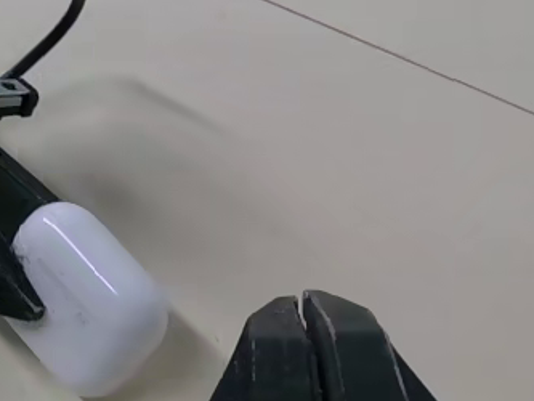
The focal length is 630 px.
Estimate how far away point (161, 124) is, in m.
0.277
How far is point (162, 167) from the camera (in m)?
0.258
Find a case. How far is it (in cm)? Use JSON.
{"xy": [92, 295], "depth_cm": 17.2}
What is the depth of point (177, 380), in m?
0.191
